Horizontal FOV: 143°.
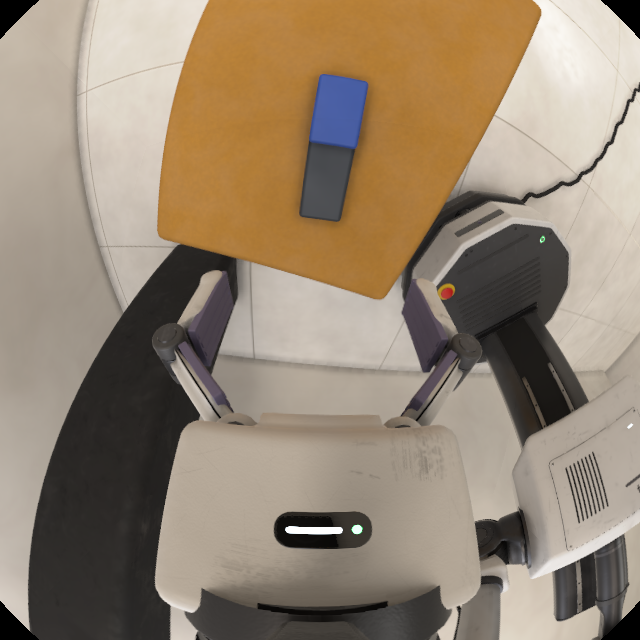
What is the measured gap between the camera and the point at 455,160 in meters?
0.232

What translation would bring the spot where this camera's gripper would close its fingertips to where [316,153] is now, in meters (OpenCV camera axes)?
(-0.003, -0.159, 0.095)

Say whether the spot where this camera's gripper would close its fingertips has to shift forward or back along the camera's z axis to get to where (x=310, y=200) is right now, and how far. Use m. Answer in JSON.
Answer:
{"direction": "forward", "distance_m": 0.132}

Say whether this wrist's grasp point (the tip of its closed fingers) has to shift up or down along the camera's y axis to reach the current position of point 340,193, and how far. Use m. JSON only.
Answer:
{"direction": "up", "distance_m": 0.125}

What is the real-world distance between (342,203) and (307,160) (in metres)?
0.064

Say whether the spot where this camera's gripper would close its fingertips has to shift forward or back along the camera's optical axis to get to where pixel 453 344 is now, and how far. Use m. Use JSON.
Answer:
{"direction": "back", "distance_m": 0.042}

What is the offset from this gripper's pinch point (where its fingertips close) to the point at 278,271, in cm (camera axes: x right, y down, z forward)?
(-13.7, -14.6, 69.9)

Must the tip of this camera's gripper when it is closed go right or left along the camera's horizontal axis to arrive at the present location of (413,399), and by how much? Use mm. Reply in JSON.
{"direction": "right", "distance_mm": 32}

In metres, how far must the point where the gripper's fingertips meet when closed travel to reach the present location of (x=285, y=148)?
0.200

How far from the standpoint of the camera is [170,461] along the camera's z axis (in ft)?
1.183

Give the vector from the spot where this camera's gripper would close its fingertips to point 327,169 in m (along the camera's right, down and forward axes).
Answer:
(0.008, -0.146, 0.107)

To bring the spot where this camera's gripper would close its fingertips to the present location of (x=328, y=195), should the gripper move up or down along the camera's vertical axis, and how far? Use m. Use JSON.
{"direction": "up", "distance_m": 0.124}

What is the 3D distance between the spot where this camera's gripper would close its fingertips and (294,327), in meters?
0.887

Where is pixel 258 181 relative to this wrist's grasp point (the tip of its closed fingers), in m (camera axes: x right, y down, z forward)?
(-0.070, -0.143, 0.123)

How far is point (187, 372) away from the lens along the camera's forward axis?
0.080 meters

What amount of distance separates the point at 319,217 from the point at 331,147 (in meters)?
0.084

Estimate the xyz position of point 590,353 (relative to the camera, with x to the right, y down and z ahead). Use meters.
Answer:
(2.229, 0.276, 1.252)

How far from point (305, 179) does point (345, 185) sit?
0.044 metres

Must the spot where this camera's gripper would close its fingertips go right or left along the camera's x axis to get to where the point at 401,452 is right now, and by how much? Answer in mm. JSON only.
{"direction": "right", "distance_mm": 19}

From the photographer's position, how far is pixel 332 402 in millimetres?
1051
